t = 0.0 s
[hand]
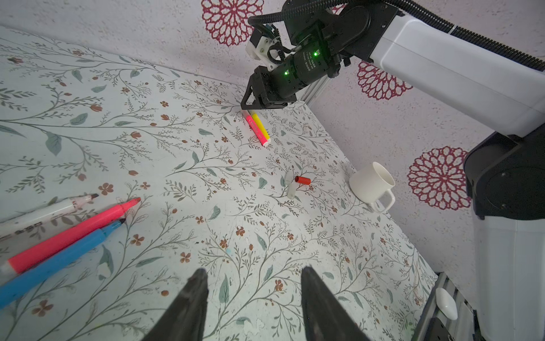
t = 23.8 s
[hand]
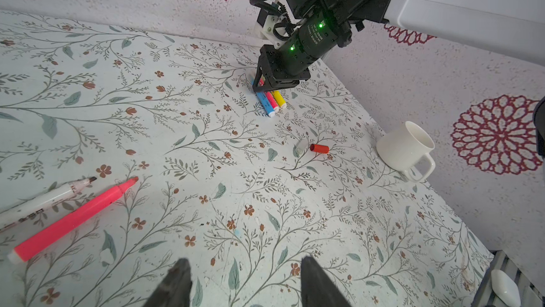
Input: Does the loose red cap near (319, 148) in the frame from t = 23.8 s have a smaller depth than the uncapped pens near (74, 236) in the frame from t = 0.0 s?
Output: nope
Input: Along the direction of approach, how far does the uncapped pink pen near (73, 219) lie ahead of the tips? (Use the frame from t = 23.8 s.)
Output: 10.6 cm
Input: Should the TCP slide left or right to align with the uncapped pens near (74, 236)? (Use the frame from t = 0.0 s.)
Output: left
